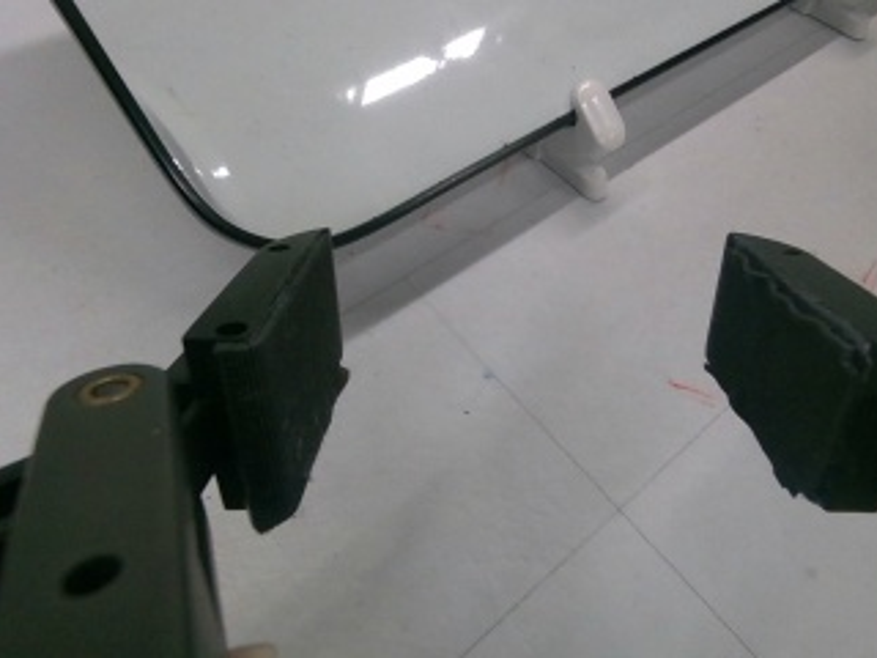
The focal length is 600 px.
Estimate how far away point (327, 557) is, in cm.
13.9
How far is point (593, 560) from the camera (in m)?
0.142
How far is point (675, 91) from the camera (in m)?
0.243
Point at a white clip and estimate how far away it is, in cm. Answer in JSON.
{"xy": [574, 152], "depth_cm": 19.6}
